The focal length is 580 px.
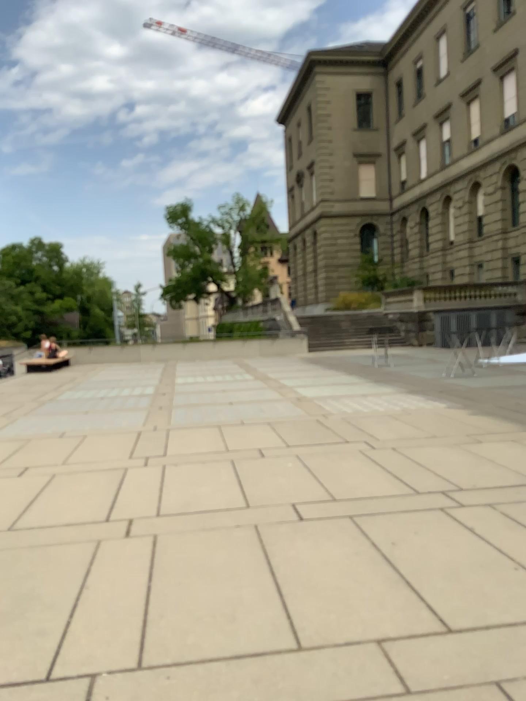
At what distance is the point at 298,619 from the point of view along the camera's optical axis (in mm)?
2973

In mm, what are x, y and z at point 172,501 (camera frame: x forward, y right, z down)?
(4961, -783, 1307)

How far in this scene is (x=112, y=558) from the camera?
383 centimetres

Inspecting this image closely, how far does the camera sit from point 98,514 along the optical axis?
4.74m

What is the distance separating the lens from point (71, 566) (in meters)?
3.72

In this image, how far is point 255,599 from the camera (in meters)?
3.18

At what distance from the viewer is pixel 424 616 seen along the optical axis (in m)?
2.95

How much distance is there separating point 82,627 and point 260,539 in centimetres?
140

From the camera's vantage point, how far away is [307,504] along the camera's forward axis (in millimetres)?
4688

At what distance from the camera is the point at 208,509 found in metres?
4.71

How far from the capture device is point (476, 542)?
12.5ft

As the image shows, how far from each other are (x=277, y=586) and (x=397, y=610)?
2.29 ft

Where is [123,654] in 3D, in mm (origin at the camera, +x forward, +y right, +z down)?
(2717, -660, 1435)

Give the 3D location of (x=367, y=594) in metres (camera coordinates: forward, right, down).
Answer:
(3.19, 0.57, 1.36)
